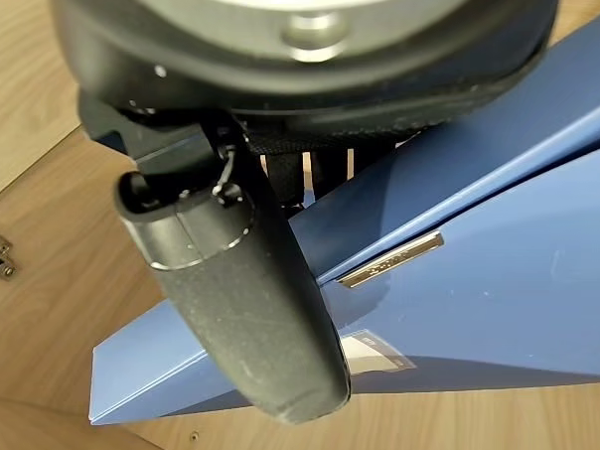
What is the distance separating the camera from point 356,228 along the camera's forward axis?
0.294 ft

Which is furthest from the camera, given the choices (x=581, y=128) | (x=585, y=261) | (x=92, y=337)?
(x=92, y=337)

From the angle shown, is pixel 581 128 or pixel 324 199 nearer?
pixel 581 128

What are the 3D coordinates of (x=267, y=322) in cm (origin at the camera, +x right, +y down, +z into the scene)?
(-0.7, 2.0, 6.1)

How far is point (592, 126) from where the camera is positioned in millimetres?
68

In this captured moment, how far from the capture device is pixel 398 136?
75mm

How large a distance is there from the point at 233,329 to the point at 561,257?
0.10 metres

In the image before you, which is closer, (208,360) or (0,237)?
(208,360)

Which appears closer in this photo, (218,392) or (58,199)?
(218,392)

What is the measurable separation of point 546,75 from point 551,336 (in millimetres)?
108

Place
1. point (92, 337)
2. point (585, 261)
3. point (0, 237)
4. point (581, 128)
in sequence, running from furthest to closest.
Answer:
point (92, 337) > point (0, 237) > point (585, 261) > point (581, 128)

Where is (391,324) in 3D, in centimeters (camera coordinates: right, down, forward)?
(3.4, 3.7, 11.0)

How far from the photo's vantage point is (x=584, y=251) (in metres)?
0.09

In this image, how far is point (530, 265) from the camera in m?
0.10

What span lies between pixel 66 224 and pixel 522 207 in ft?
1.22

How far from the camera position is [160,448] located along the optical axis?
327 mm

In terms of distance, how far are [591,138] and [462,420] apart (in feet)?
1.33

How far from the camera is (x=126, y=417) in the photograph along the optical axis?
113mm

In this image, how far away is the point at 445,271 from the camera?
0.09 m

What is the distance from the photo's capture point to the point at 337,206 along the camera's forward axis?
10.0 centimetres

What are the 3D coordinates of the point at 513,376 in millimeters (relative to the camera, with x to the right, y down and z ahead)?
(105, 75, 148)

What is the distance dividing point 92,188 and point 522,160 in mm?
373

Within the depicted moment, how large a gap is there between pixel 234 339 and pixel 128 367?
0.262 feet
